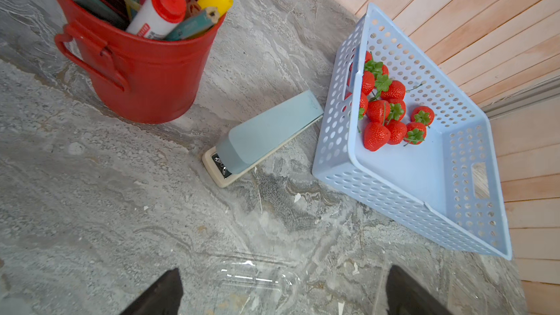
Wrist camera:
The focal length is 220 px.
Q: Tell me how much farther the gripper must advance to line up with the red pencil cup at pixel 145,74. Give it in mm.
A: 88
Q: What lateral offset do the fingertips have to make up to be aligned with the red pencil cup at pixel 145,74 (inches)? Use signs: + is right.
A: -4
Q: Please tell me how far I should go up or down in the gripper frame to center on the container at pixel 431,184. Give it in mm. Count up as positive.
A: -155
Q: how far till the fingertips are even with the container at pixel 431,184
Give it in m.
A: 0.28
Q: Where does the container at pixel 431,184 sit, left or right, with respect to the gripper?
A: right
